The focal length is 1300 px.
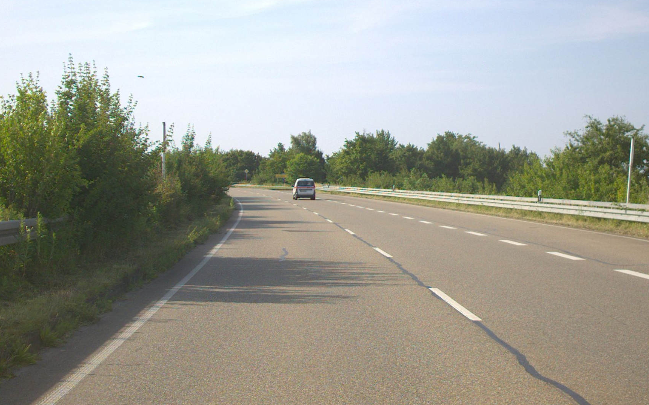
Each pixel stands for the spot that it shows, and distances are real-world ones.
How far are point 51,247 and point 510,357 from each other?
287 inches

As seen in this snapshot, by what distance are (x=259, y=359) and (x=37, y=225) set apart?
543cm

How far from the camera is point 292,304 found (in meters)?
16.1

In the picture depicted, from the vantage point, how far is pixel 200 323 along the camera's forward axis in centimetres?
1397

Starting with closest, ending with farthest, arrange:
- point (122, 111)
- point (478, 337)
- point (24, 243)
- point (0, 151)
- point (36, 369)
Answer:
point (36, 369) < point (478, 337) < point (24, 243) < point (0, 151) < point (122, 111)

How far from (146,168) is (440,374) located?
40.3ft

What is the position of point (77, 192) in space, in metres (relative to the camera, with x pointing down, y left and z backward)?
(-0.13, 3.42, -17.91)

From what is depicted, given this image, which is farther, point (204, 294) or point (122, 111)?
point (122, 111)

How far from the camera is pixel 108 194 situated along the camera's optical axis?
1984cm

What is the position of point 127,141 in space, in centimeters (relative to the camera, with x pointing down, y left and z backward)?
(-101, 328, -2153)

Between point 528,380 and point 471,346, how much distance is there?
208 cm

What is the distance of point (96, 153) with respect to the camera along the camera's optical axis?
2037 cm

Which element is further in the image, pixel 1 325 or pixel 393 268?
pixel 393 268

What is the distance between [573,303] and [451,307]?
1.62m

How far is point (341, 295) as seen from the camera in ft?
56.7

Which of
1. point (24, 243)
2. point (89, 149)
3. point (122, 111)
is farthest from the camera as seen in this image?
point (122, 111)

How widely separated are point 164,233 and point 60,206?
474 inches

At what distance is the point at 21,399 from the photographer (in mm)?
9085

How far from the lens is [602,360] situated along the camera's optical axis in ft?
36.5

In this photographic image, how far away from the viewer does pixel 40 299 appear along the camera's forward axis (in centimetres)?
1406

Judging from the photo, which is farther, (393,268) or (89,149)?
(393,268)

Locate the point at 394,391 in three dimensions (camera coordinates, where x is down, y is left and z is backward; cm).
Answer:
(137, -51, -947)

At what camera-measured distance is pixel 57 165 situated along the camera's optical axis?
17.3 metres
